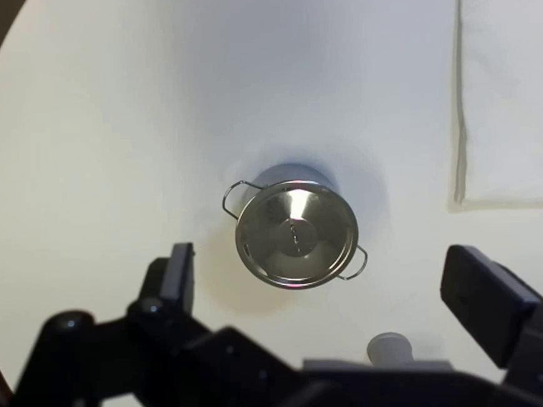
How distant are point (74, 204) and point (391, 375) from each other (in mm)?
416

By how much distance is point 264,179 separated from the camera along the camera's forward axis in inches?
16.49

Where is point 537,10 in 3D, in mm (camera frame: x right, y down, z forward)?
(200, -146, 369)

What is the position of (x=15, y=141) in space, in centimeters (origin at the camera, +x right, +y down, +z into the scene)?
(-24.8, -6.0, 42.4)

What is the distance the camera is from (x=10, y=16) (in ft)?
3.622

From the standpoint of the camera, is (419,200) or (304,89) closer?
(304,89)

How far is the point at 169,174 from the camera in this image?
42.9 centimetres

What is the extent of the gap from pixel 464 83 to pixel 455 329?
25.1cm

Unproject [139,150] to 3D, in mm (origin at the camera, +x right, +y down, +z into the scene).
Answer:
(-124, -50, 421)

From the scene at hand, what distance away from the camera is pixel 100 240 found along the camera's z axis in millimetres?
461

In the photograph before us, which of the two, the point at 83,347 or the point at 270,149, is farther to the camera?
the point at 270,149

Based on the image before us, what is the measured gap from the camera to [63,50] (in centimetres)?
38.9

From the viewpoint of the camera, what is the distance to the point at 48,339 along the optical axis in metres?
0.097

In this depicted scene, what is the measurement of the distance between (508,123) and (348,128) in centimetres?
13.0

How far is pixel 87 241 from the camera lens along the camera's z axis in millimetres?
462

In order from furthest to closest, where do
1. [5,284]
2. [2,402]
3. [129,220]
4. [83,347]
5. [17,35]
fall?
[2,402] > [5,284] > [129,220] > [17,35] > [83,347]

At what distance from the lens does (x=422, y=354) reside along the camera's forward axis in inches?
19.82

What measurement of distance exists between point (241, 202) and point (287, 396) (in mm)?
359

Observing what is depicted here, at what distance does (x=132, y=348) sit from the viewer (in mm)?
108

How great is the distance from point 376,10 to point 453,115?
110 mm

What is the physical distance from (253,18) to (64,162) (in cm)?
22.3

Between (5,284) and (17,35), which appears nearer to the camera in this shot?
(17,35)

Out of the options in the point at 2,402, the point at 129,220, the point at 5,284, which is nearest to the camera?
the point at 129,220
